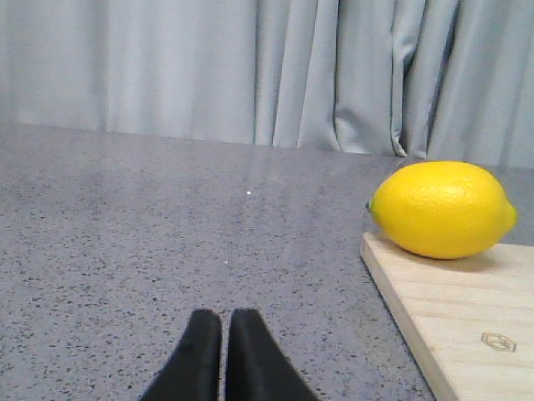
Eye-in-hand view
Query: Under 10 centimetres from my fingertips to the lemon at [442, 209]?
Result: Nope.
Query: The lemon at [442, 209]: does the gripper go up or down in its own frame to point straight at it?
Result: Down.
